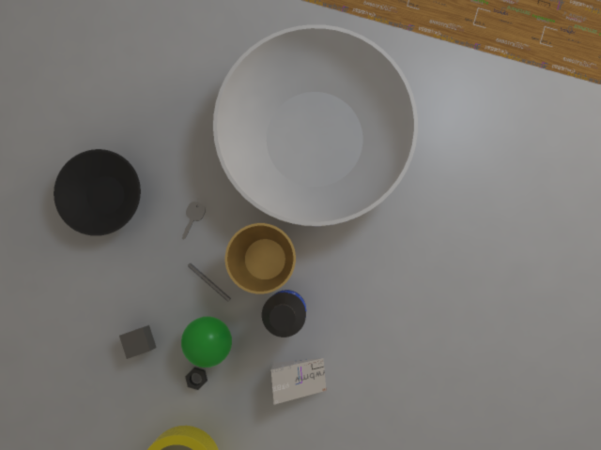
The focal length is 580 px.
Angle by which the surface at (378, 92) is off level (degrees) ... 50
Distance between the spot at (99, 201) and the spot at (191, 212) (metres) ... 0.129
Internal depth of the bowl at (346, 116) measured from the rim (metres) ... 0.087
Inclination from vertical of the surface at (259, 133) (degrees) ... 56
